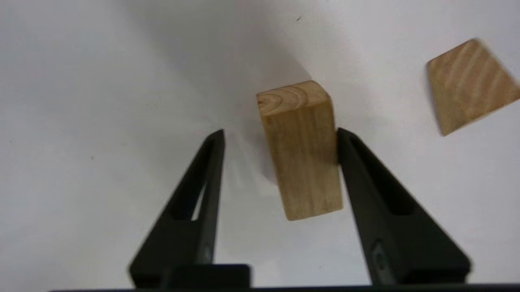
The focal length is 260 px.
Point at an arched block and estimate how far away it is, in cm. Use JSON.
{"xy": [302, 154], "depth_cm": 12.0}
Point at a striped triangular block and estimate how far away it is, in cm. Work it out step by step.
Pixel: (467, 85)
Opposite edges: (451, 49), (485, 116)
Size in the image = √((485 − 451)² + (116 − 49)²) = 75 px
Physical size ≈ 3.6 cm
Distance = focal length × physical size ÷ size in the image = 260 × 3.6 ÷ 75 = 12.5 cm
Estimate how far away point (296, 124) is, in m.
0.11
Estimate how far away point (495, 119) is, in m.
0.15
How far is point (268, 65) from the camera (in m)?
0.12
